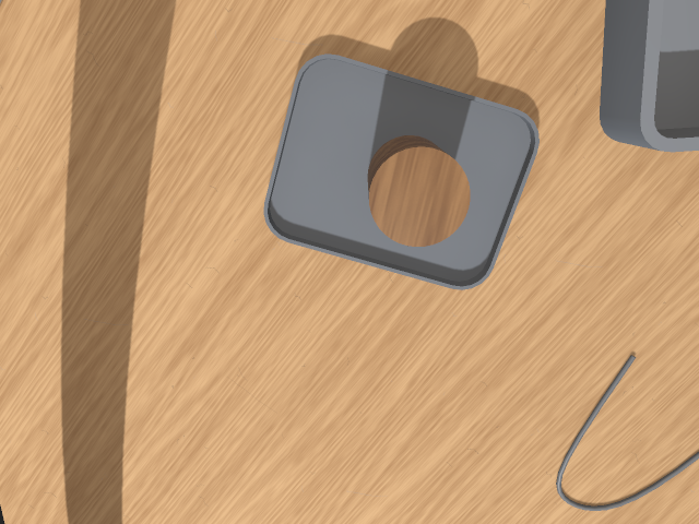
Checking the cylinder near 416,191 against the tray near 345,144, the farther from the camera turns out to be the tray.
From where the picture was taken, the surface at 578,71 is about 36.0 cm away.
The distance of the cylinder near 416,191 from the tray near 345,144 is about 8.6 cm.
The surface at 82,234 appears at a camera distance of 39.7 cm.
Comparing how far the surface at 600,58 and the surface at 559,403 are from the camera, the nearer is the surface at 600,58.
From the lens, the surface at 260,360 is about 42.1 cm away.
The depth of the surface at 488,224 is 38.6 cm.
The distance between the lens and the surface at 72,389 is 43.1 cm.
